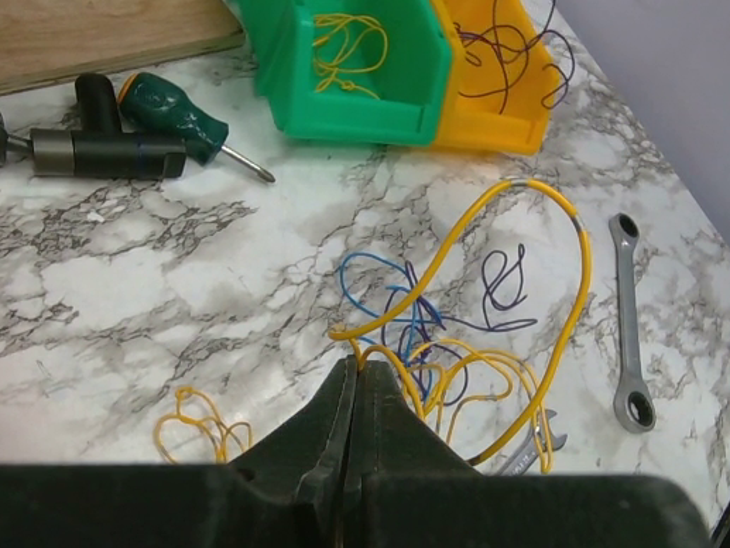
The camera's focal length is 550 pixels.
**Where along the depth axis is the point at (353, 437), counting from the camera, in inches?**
That's 3.5 in.

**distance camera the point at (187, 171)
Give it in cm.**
That's 34.4 cm.

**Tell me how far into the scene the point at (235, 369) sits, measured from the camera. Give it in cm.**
Roughly 29.9 cm from the viewpoint.

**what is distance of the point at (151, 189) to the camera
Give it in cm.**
Approximately 32.6 cm.

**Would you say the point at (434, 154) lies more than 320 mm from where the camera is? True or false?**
True

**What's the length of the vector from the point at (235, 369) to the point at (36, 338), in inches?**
Around 3.7 in.

